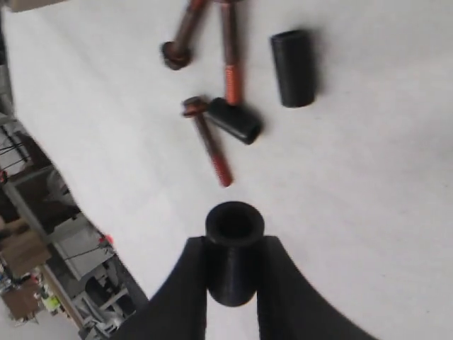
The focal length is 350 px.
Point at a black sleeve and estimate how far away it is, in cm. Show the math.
Pixel: (233, 272)
Opposite edges: (234, 201), (234, 307)
Size in the image = 307 - 201 = 106 px
Physical size ≈ 3.3 cm
Distance = focal length * physical size / size in the image = 350 * 3.3 / 106 = 10.9 cm
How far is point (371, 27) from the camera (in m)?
0.135
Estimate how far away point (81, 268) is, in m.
2.721
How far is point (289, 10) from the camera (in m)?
0.154
